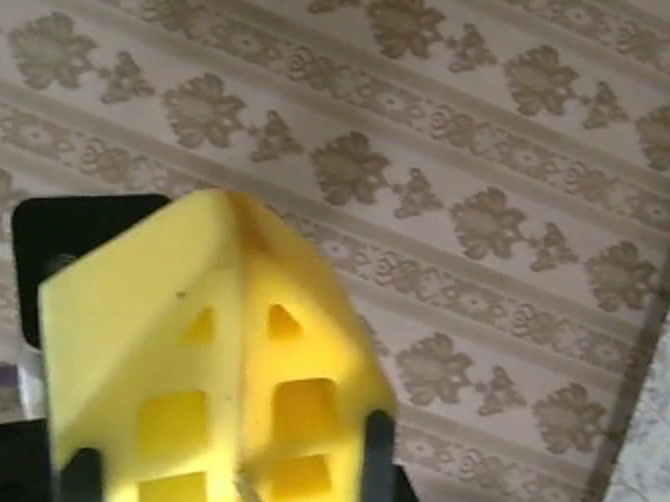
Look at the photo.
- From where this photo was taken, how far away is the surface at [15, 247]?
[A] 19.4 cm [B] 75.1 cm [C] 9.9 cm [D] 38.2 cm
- [A] 19.4 cm
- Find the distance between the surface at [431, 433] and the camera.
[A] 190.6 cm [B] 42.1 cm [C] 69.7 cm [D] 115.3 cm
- [C] 69.7 cm
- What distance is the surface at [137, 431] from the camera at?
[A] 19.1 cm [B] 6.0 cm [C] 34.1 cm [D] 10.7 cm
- [D] 10.7 cm
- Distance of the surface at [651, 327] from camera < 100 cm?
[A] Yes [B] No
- [A] Yes
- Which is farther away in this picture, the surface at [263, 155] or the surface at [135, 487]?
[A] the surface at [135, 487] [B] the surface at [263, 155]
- [B] the surface at [263, 155]
